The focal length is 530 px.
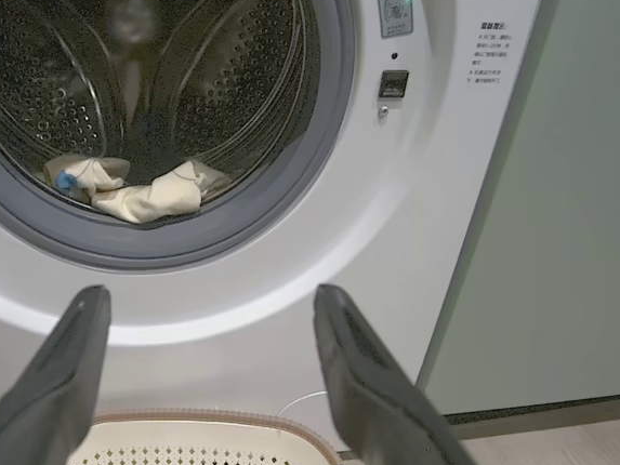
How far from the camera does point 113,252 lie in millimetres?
463

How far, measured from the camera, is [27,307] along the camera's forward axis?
0.459m

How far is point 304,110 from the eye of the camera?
18.42 inches

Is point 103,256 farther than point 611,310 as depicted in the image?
No

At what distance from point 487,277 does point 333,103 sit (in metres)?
0.255

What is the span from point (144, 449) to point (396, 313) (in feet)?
0.987

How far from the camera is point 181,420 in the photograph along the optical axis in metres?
0.538

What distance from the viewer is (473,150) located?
482mm

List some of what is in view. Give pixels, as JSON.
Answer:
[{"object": "drum", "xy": [135, 62]}]

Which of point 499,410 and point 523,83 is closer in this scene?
point 523,83

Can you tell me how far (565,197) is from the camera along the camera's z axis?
542 millimetres

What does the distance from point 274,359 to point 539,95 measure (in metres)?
0.344

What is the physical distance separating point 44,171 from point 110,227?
0.092 metres

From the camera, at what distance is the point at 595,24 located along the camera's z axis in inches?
17.73

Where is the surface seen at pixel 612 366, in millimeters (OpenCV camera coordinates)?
(374, 168, 730)

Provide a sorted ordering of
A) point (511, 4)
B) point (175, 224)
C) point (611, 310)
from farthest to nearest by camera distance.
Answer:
point (611, 310) → point (175, 224) → point (511, 4)

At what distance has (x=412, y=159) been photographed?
1.567 feet

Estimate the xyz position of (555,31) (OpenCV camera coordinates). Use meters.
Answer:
(0.189, -0.156, 0.443)
